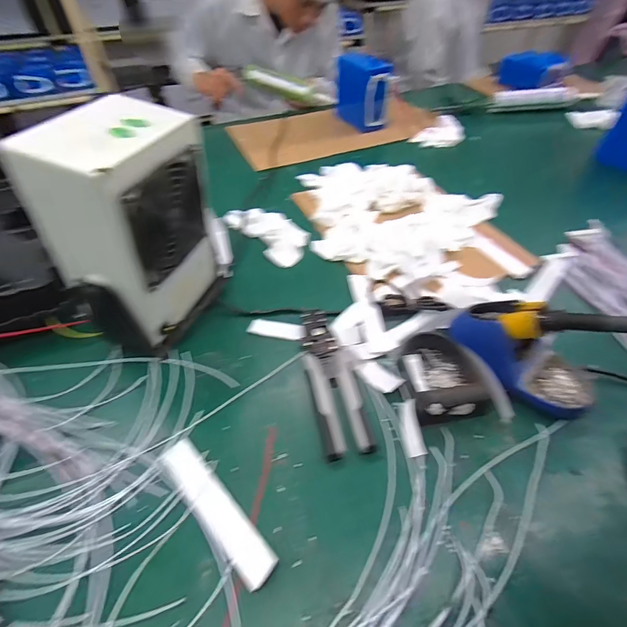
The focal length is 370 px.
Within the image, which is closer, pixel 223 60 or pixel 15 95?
pixel 223 60

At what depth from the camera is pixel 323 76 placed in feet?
3.796

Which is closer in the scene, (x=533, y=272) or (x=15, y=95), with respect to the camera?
(x=533, y=272)

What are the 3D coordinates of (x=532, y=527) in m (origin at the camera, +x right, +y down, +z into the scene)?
(0.186, 0.181, 0.310)

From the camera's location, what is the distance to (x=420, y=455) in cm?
35.5

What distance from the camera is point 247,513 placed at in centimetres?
32.4

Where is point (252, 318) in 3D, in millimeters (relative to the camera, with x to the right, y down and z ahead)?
(-82, 7, 495)

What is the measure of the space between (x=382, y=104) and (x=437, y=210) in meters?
0.385

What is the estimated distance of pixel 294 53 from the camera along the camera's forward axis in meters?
1.090

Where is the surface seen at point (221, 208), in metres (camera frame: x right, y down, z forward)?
(-0.166, -0.187, 0.657)

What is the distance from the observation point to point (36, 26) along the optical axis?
1875 mm

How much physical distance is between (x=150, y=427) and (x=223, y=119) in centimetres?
119.4

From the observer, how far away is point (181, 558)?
0.306m

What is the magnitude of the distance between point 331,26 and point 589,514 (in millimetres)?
1250

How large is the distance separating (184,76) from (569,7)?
2.131m

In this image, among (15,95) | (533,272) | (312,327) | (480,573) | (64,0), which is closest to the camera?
(480,573)

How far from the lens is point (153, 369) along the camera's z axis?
1.442 ft

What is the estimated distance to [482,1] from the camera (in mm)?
1098

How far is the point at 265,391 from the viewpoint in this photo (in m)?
0.411

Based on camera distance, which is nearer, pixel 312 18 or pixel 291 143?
pixel 291 143

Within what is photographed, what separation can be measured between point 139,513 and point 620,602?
15.34 inches

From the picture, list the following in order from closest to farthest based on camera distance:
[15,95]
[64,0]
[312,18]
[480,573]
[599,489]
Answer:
1. [480,573]
2. [599,489]
3. [312,18]
4. [64,0]
5. [15,95]

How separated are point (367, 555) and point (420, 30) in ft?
4.343
